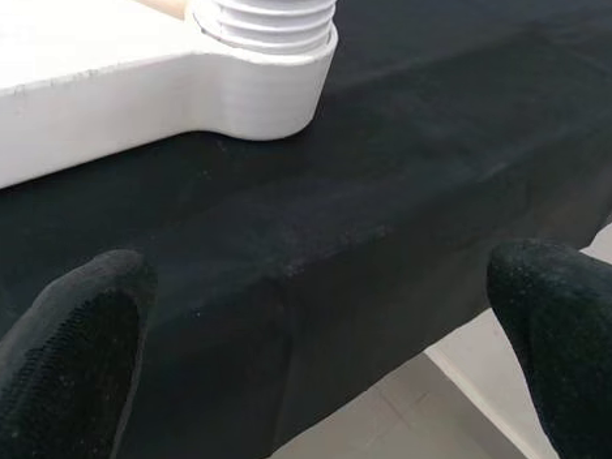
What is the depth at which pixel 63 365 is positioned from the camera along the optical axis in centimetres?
6.7

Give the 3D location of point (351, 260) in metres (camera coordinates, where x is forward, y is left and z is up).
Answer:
(0.198, -0.017, -0.011)

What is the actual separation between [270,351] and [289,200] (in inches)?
2.20

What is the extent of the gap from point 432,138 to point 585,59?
0.540ft

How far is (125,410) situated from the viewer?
0.087m

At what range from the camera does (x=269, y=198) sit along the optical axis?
0.651 feet

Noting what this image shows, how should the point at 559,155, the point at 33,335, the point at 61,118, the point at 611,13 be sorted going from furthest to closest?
1. the point at 611,13
2. the point at 559,155
3. the point at 61,118
4. the point at 33,335

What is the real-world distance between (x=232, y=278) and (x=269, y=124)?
6.8 centimetres

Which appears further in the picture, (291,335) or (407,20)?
(407,20)

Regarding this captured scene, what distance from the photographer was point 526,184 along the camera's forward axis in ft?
0.842

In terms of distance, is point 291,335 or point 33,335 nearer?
point 33,335

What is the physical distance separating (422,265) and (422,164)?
0.043 m

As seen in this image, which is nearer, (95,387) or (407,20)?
(95,387)

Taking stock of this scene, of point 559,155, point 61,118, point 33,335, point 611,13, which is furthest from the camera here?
point 611,13

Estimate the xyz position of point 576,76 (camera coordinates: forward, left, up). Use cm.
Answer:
(31.7, -16.2, 9.2)

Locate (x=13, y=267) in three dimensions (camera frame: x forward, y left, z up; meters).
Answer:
(0.156, 0.088, -0.012)

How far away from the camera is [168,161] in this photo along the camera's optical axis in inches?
7.87

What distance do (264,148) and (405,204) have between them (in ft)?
0.201

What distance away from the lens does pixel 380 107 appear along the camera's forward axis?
254mm

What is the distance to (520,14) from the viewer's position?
0.368 m

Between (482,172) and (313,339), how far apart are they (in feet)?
0.346

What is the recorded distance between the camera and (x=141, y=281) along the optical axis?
9.2 cm

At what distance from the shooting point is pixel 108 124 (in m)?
0.177
